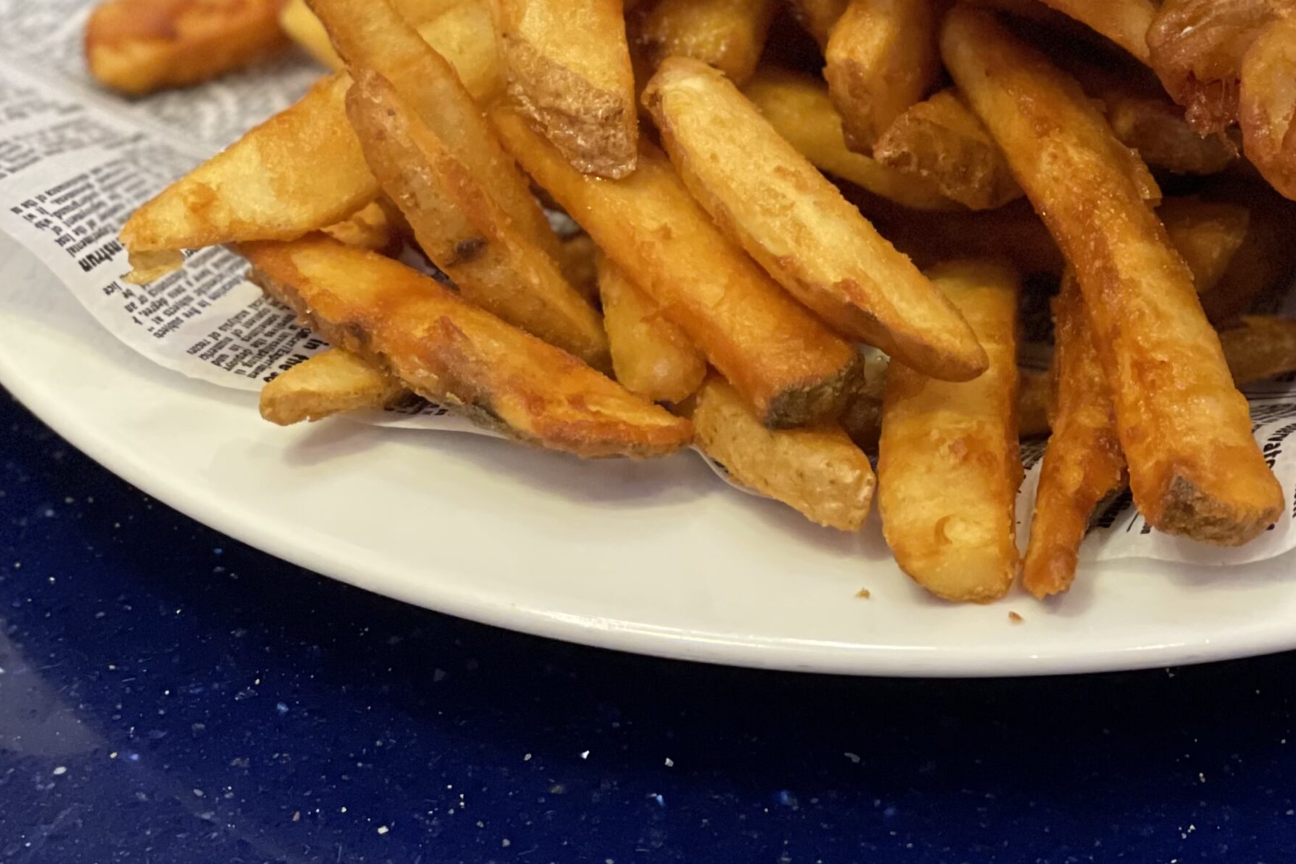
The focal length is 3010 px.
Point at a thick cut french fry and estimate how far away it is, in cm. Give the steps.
Pixel: (1125, 291)
Opposite edges: (979, 11), (1244, 541)
Size in pixels = sqrt((1244 - 979)^2 + (541 - 11)^2) = 593 px
Real size: about 7.9 cm
Depth = focal length * real size / size in pixels = 3010 * 7.9 / 593 = 40.1 cm
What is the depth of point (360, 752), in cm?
40.4
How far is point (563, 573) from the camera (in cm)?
39.3
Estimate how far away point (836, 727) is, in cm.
40.6
